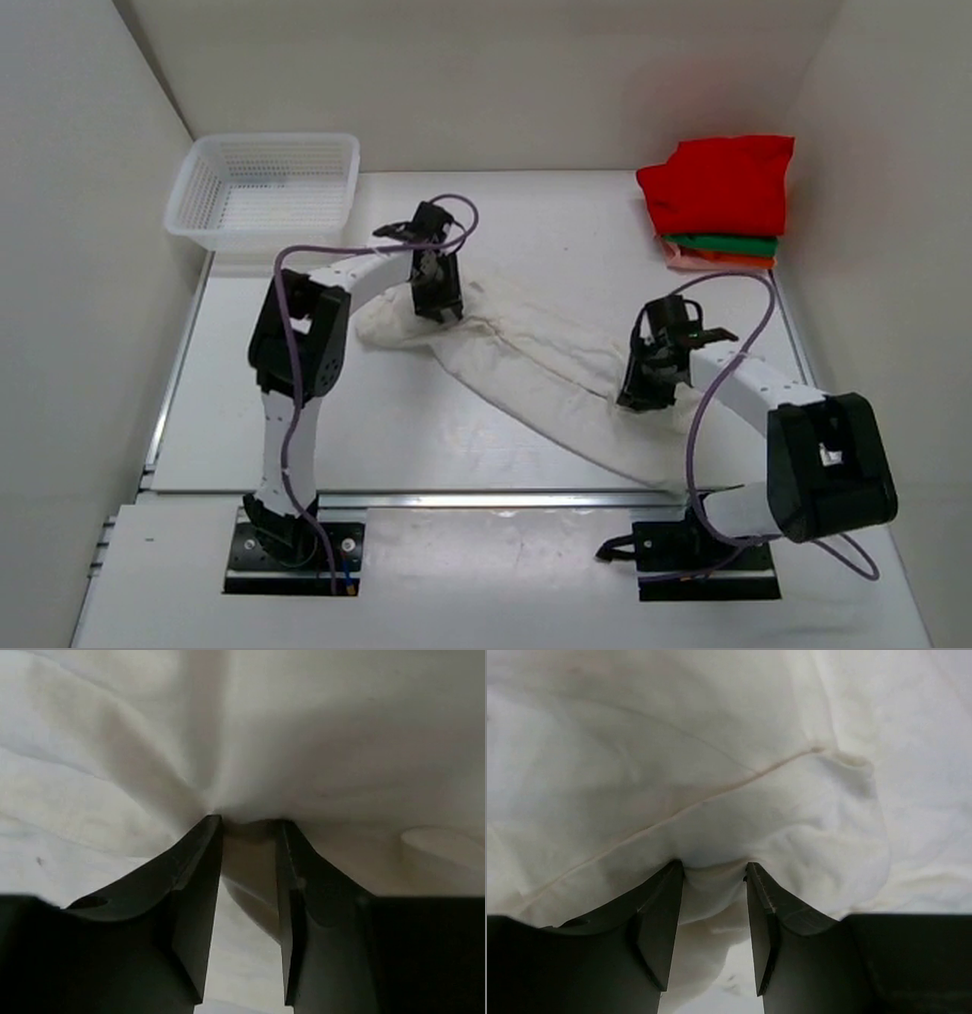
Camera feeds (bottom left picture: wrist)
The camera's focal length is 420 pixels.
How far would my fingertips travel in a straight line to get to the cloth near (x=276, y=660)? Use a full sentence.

Right now, the cloth near (x=276, y=660) is 6 centimeters from the gripper tips.

